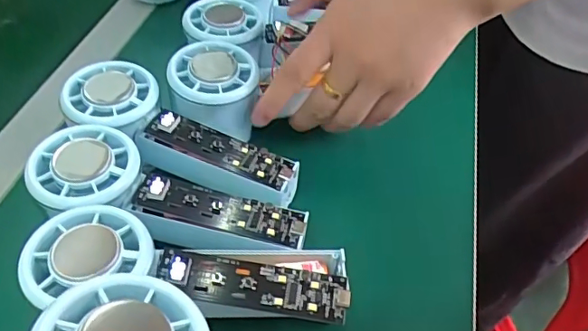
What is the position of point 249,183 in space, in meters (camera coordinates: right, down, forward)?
(-0.026, 0.010, 0.303)

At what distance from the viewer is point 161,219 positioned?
10.92 inches

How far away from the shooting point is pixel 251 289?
0.248m

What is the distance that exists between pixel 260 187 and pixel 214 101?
6.0 centimetres

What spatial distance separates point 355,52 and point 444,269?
28.2cm

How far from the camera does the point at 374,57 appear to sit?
0.305 m

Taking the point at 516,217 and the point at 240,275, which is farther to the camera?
the point at 516,217

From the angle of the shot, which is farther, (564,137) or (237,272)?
(564,137)

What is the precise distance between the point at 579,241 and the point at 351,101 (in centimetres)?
43.9

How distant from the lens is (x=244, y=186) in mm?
306

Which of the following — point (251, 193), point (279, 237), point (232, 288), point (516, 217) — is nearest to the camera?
point (232, 288)

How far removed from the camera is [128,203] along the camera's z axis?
0.912 feet

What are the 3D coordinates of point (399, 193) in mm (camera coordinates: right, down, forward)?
(91, 25, 444)

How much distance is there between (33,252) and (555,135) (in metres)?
0.483

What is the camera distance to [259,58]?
14.17 inches

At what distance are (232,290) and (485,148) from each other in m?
0.394

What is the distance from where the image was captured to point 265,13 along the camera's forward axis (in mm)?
398

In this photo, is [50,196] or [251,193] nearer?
[50,196]

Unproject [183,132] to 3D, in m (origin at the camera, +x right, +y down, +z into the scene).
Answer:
(-0.068, -0.020, 0.315)

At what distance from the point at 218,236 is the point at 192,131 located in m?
0.074

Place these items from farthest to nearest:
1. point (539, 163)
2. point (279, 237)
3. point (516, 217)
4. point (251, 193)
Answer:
point (516, 217) > point (539, 163) > point (251, 193) > point (279, 237)

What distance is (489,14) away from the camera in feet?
0.962

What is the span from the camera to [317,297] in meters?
0.249
